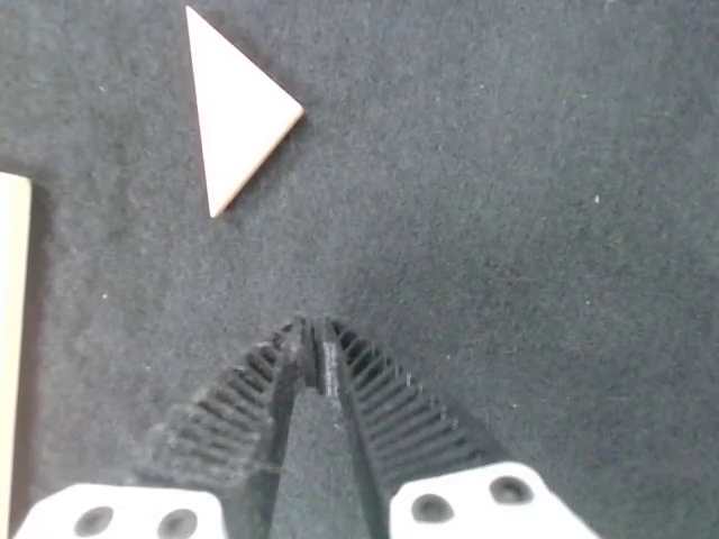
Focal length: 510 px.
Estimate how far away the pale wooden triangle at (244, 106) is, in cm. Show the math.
Real size: about 2.3 cm
Endpoints: (198, 112), (296, 100)
Size in the image = sqrt((296 - 198)^2 + (112 - 100)^2) = 99 px
Distance from the camera = focal length * real size / size in the image = 510 * 2.3 / 99 = 11.8 cm
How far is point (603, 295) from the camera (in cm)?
13.9
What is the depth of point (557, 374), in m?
0.142
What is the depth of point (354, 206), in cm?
13.3
